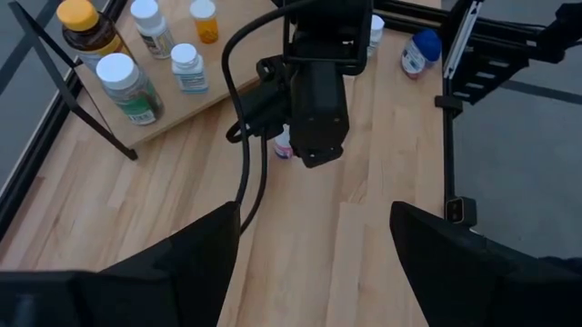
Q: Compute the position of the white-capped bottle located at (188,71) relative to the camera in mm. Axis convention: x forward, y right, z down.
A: (474, -168, -154)
